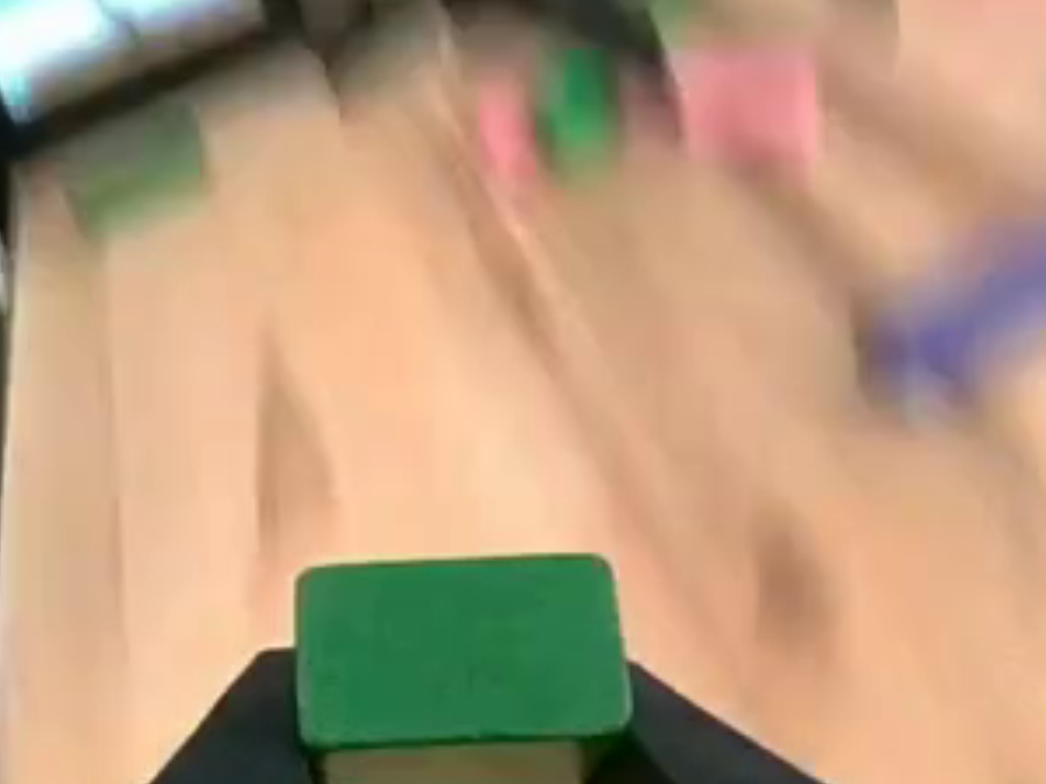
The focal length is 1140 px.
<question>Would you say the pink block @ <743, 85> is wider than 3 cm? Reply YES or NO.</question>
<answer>YES</answer>
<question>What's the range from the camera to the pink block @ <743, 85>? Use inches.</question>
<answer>18 in</answer>
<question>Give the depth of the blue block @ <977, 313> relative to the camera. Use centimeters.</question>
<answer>35 cm</answer>
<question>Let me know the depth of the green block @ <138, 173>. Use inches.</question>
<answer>24 in</answer>
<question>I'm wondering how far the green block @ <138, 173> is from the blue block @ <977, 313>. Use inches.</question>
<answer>16 in</answer>
